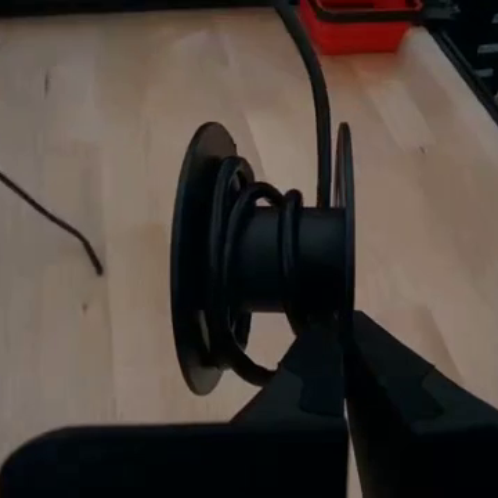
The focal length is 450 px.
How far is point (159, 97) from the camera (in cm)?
41.7
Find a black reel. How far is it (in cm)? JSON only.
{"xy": [262, 256], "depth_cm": 11.1}
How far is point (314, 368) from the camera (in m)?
0.074
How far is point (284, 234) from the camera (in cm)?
11.1
